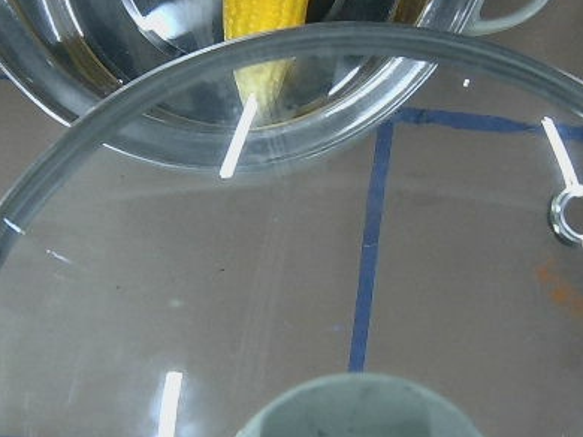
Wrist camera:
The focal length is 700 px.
### Looking at this photo, is point x=199, y=319 or point x=51, y=14 farther from where the picture was taken?
A. point x=51, y=14
B. point x=199, y=319
B. point x=199, y=319

### Quick one: depth of point x=199, y=12?
A. 154 mm
B. 248 mm
C. 401 mm
C. 401 mm

### Find the real distance, not the image one, between point x=570, y=424 and point x=51, y=14.
A. 396 mm
B. 1738 mm
C. 830 mm
D. 189 mm
A. 396 mm

### what's the real distance point x=529, y=362 to point x=199, y=12
A. 299 mm
B. 159 mm
A. 299 mm

### Of point x=416, y=401 and point x=414, y=222, which is a longer way from the camera?
A. point x=416, y=401
B. point x=414, y=222
B. point x=414, y=222

### How far from the camera would you say point x=529, y=362 is?
A. 946 mm
B. 447 mm
C. 2001 mm
B. 447 mm

### What's the distance to point x=570, y=424 from the camera position?
A. 118 mm
B. 185 mm
C. 288 mm
D. 450 mm
D. 450 mm

